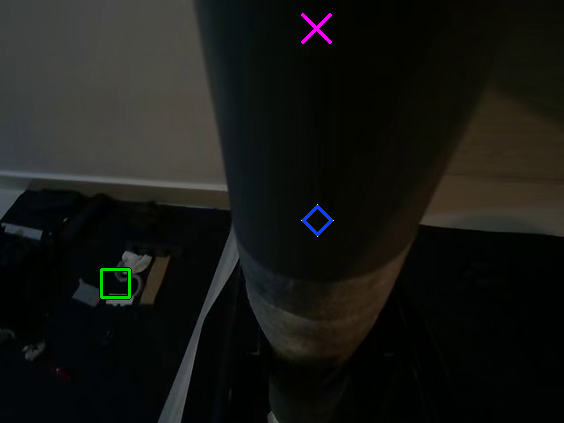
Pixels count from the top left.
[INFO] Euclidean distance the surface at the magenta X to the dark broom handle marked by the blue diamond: 2.5cm.
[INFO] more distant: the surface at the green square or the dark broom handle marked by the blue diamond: The surface at the green square.
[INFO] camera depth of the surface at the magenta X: 3.8cm.
